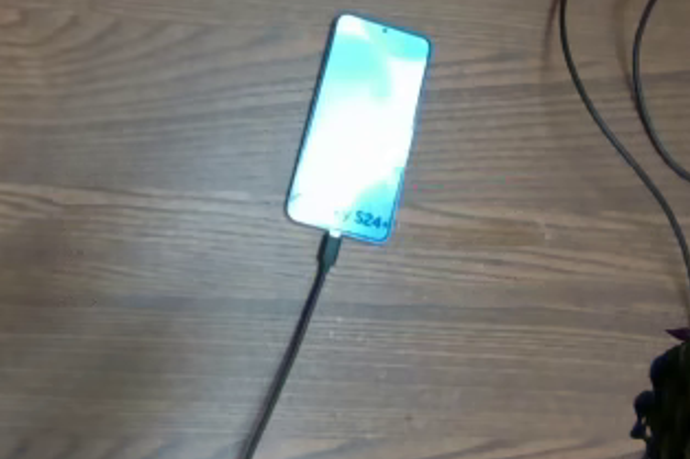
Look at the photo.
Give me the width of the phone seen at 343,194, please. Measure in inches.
Approximately 3.0 inches.
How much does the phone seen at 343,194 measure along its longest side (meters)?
Approximately 0.156 meters.
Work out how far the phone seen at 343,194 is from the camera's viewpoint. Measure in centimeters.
Approximately 50.4 centimeters.
